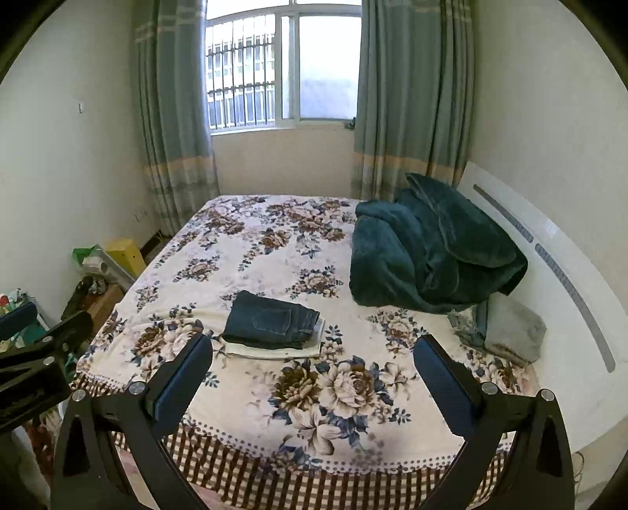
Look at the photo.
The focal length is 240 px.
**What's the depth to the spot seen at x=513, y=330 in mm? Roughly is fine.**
645

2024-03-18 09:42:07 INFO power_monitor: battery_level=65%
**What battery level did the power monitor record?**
The power monitor recorded a battery level of 65%.

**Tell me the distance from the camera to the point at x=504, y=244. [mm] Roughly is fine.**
818

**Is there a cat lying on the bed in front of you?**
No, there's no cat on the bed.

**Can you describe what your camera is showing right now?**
I see a bedroom with a flower-patterned bed holding folded clothes and a bunched-up dark green blanket, a curtained window behind it, and black gripper arms in the foreground.

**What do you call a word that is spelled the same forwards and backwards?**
A word that reads the same in both directions is called a palindrome.

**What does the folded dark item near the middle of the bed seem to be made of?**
Dark denim fabric

